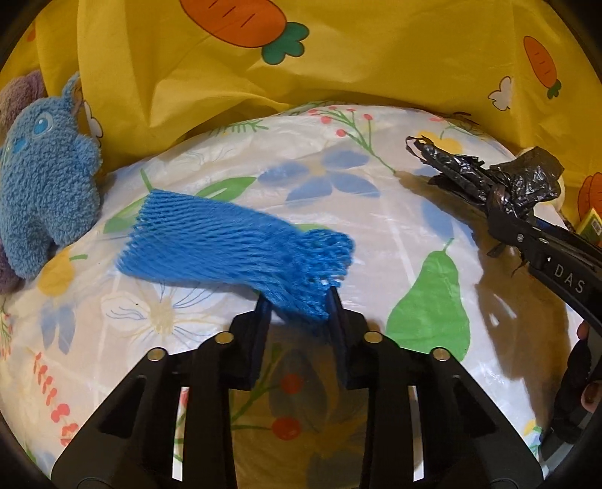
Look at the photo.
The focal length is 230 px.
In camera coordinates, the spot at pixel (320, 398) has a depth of 9.4 cm.
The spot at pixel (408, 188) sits 18.8 cm from the camera.
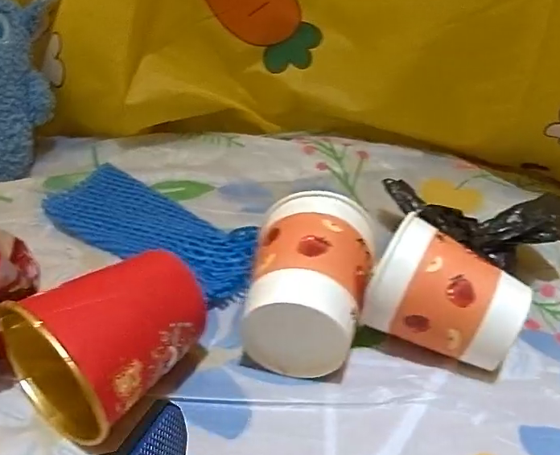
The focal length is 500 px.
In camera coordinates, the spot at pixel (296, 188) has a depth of 44.1 cm.
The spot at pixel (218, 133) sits 49.5 cm from the camera.
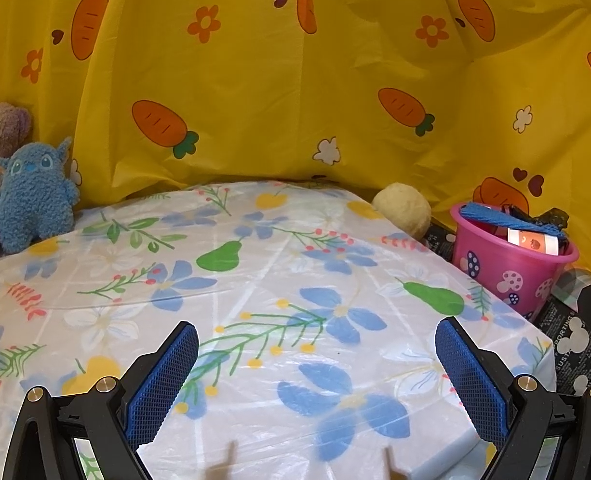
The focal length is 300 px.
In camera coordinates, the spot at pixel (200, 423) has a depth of 18.2 cm.
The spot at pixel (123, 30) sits 35.0 cm from the camera.
